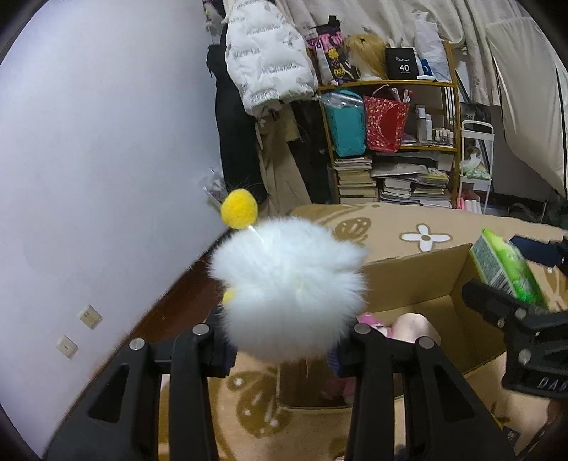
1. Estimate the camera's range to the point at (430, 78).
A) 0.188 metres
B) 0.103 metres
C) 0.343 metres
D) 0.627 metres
D)
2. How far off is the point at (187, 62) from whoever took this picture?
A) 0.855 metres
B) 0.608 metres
A)
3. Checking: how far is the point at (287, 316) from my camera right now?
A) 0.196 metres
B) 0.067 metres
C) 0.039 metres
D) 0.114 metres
B)
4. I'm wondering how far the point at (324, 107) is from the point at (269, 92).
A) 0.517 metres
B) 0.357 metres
B)
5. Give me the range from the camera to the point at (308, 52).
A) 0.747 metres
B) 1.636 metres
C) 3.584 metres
A)
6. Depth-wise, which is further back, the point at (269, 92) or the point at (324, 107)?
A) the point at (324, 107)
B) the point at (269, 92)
A)
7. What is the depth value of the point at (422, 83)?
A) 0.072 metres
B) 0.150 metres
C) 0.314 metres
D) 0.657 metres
D)
